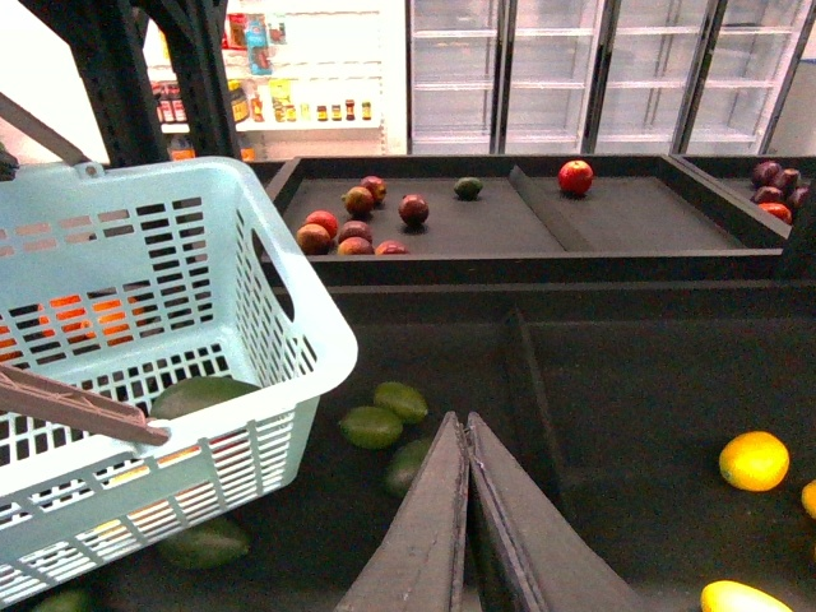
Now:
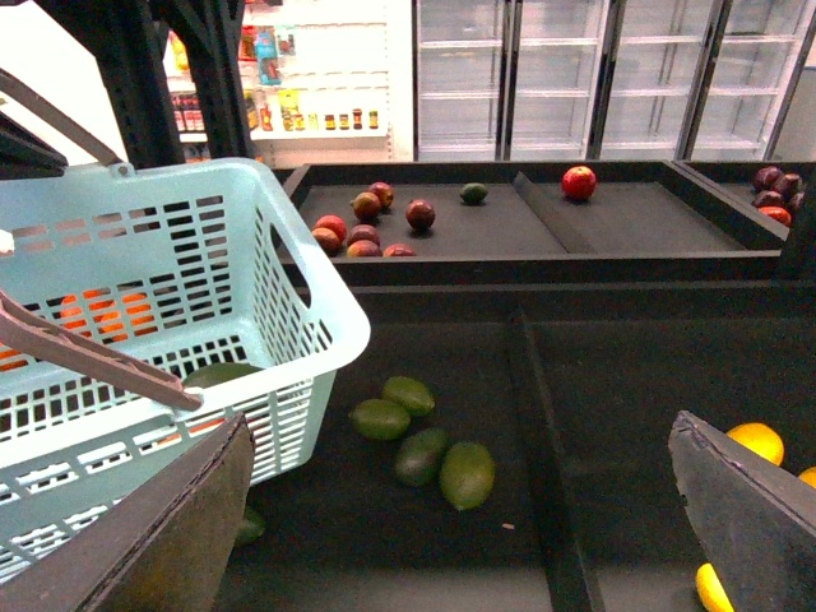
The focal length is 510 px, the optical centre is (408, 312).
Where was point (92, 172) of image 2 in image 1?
[55, 172]
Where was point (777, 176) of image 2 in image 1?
[776, 171]
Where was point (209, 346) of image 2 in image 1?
[189, 355]
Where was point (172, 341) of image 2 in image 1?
[149, 351]
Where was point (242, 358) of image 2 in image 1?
[224, 369]
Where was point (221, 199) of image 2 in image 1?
[199, 201]
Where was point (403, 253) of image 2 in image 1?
[396, 250]
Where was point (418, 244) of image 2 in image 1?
[412, 240]
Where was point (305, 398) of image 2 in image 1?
[287, 422]
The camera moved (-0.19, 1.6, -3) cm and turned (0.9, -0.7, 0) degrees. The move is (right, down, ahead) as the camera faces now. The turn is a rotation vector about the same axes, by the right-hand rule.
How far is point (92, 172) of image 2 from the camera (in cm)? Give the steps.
Same point in image 1: (55, 172)
Lens distortion: small
With the camera's turn undone = (55, 172) rotated by (-0.9, 0.7, 0) degrees = (66, 182)
Disparity in x = 66 - 92 = -26 px
Pixels from centre = 66 - 408 = -342 px
Depth = (focal length * move right - pixels from centre * move ahead) / disparity = (510 * (-0.19) - (-342) * (-3)) / (-26) = (-96.9 - 1026) / (-26) = -1122.9 / (-26) = 43.2 cm
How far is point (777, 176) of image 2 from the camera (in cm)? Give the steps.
Same point in image 1: (776, 171)
Lens distortion: small
With the camera's turn undone = (776, 171) rotated by (-0.9, 0.7, 0) degrees = (784, 178)
Disparity in x = 784 - 777 = 7 px, too small to triangulate
Depth by eye ≈ 144.7 cm
